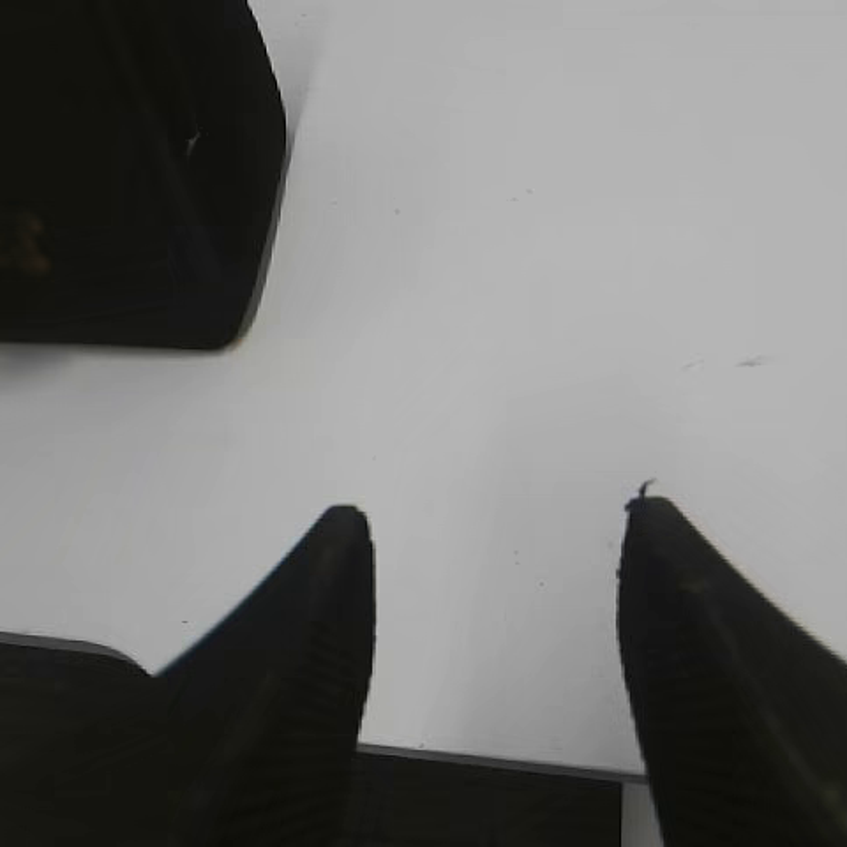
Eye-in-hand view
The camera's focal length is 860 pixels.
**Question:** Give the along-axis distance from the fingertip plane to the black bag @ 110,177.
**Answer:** Around 0.23 m forward.

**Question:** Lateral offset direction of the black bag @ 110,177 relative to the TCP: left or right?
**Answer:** Easy: left.

